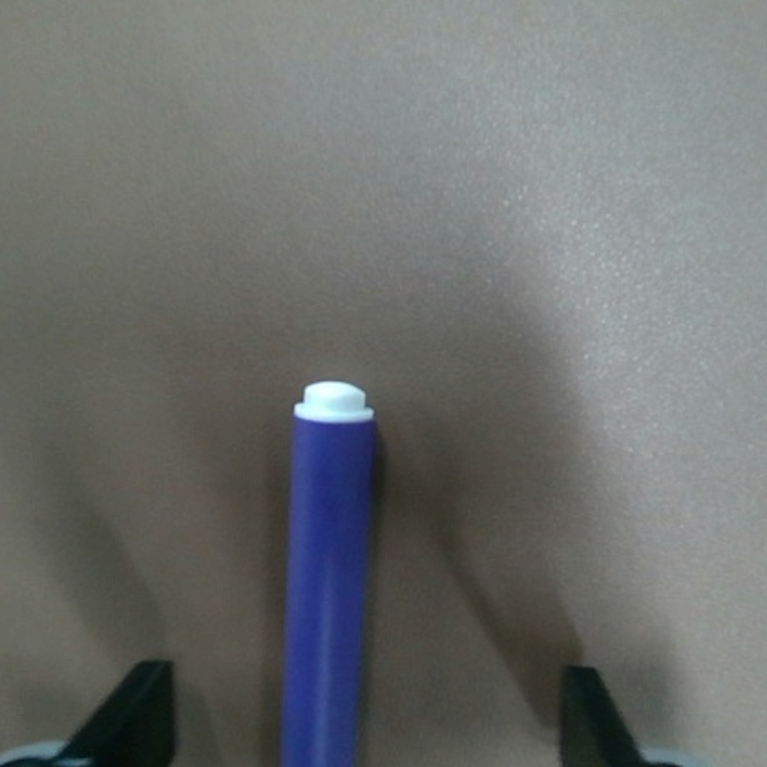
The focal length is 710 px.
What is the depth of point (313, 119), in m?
0.133
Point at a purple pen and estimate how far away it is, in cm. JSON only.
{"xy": [331, 419], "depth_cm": 13.2}
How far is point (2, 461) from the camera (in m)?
0.147
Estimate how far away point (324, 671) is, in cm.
14.0
